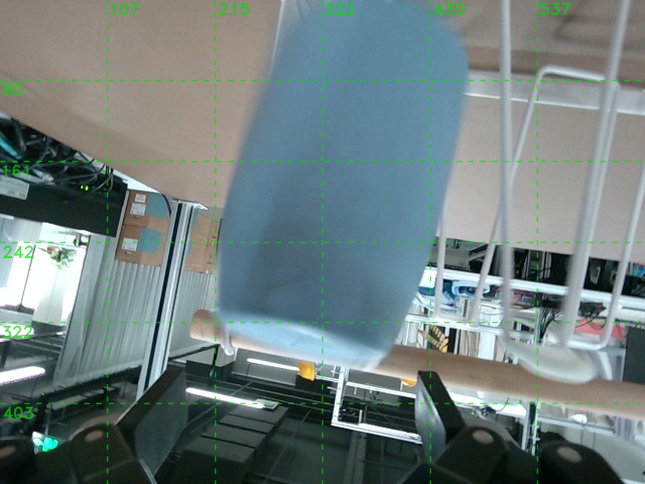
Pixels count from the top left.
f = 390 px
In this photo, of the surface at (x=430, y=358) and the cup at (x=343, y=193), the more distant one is the surface at (x=430, y=358).
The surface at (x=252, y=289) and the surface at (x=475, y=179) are 15 inches apart.
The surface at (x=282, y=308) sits 5 inches from the camera.
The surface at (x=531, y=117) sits 11 inches from the camera.
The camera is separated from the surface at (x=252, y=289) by 5 inches.
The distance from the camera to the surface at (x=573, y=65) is 9 inches.
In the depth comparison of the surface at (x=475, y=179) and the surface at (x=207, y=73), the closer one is the surface at (x=207, y=73).
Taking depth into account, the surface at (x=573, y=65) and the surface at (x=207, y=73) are 10 inches apart.
